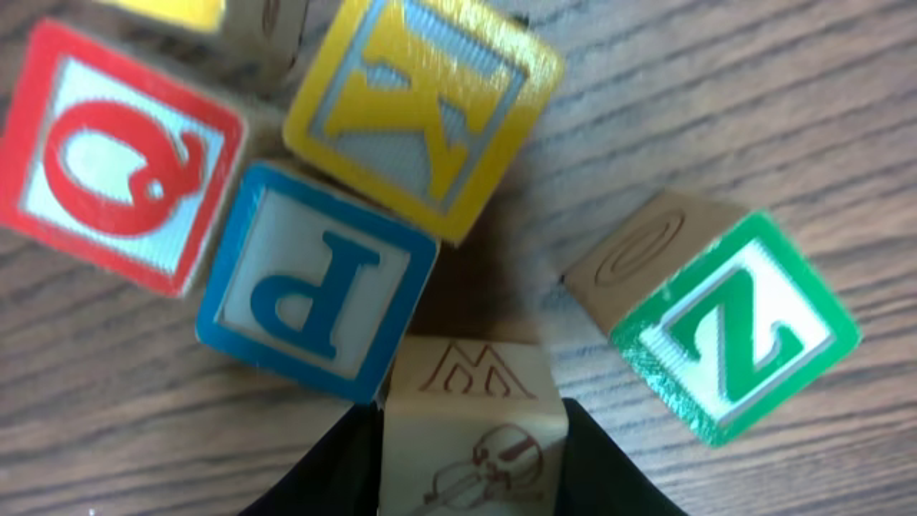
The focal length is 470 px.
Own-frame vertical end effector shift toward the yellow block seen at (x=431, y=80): up
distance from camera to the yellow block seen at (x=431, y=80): 6.4 cm
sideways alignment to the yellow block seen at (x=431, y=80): 0.3 cm to the left
